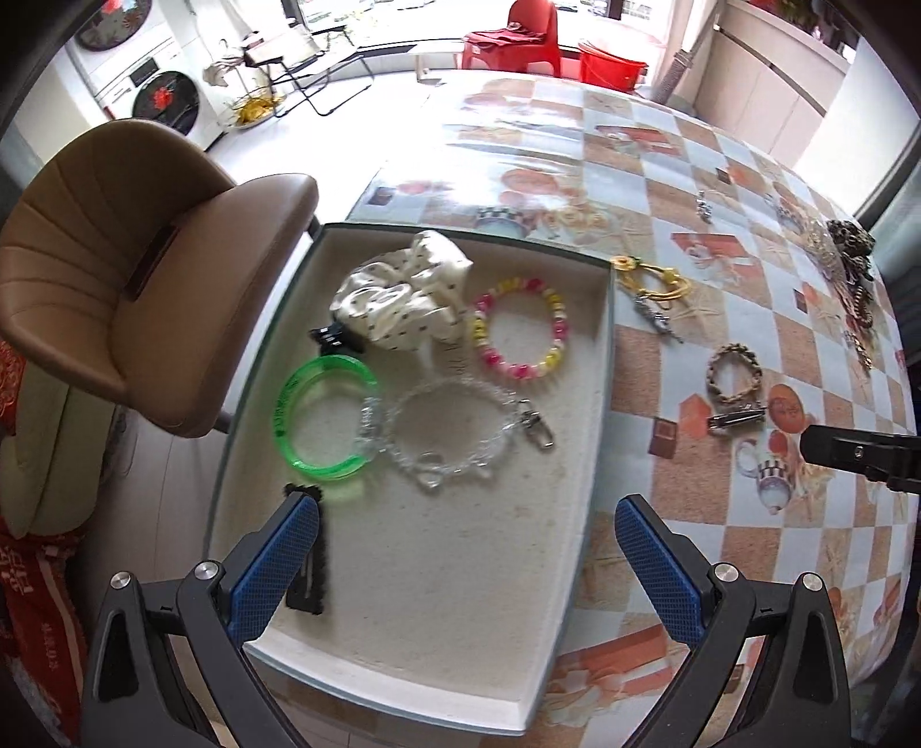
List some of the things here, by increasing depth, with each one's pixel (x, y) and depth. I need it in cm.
- black hair clip: [305, 592]; 17.6 cm
- white shallow tray: [448, 606]; 18.0 cm
- white scrunchie: [398, 300]; 19.7 cm
- clear bead bracelet: [430, 470]; 20.3 cm
- black hair clip: [335, 338]; 21.7 cm
- brown braided hair tie: [744, 354]; 21.8 cm
- green bracelet: [318, 367]; 22.4 cm
- colorful bead bracelet: [484, 304]; 22.8 cm

